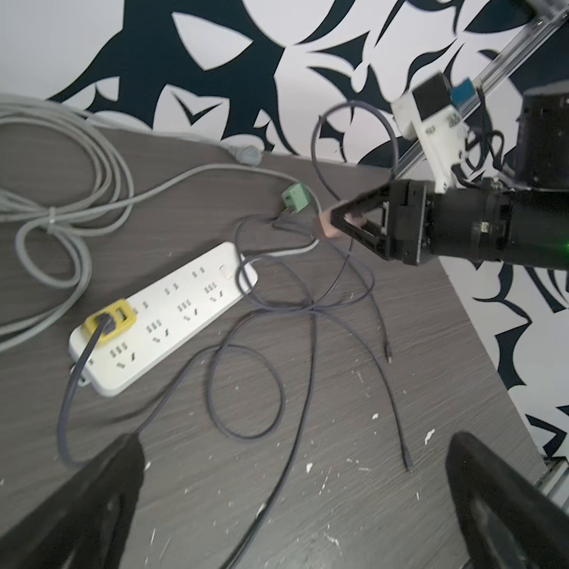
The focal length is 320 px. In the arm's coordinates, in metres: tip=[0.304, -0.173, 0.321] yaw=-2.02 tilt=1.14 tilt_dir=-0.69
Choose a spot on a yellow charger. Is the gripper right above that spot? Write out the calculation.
Yellow charger: at (121, 311)
Spot straight below the gripper: (146, 494)
Gap right in the image: about -0.067 m
Gap up in the image: about 0.136 m
Image right, in the arm's axes = (cos(yaw), sin(yaw)) = (cos(-2.02), sin(-2.02)) = (-0.434, -0.901)
Image up, in the arm's axes = (-sin(yaw), cos(yaw)) = (0.901, -0.434)
Move = gap right * image right + gap up * image up = -0.067 * (-0.434, -0.901) + 0.136 * (0.901, -0.434) = (0.152, 0.001) m
Goal = tip + move = (0.304, -0.173) + (0.152, 0.001) = (0.456, -0.172) m
Length of the move = sqrt(0.152^2 + 0.001^2) = 0.152 m
Lined up (within 0.02 m)? 0.152 >= 0.02, so no
